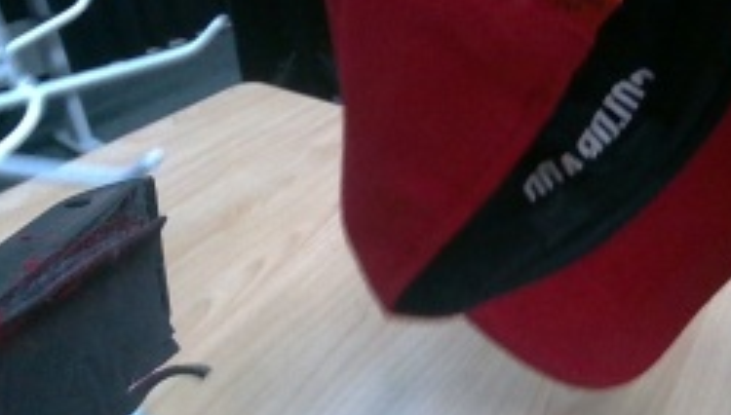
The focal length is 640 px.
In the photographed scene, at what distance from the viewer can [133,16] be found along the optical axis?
2.368m

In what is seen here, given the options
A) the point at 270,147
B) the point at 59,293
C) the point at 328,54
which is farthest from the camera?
the point at 328,54

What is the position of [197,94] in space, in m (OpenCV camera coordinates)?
(-0.568, -0.385, 2.190)

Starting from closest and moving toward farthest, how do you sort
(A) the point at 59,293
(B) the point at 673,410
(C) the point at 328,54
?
(A) the point at 59,293, (B) the point at 673,410, (C) the point at 328,54

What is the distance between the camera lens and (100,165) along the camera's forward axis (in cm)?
58.4

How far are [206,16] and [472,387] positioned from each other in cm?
252.1

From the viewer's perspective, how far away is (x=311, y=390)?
0.354 m

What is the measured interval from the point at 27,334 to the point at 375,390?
11.92 inches

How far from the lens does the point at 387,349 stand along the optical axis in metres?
0.376

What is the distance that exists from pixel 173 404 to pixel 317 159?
0.880ft

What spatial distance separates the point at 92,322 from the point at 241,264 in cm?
38.2

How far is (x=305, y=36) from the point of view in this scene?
5.212ft

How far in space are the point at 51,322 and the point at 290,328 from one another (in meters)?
0.334

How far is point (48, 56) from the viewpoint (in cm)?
171.1

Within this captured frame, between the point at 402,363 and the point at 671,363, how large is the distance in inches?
5.97

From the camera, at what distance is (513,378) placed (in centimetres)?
35.1

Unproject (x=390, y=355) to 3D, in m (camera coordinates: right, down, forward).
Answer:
(0.015, 0.085, 0.371)

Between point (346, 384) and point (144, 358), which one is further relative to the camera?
point (346, 384)

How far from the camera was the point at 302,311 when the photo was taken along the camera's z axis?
407 millimetres

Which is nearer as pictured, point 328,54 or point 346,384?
point 346,384

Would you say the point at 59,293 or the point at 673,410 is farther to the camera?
the point at 673,410

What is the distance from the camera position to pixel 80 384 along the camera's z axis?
0.238 feet

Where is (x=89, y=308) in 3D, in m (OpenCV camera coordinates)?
(-0.030, 0.011, 0.073)
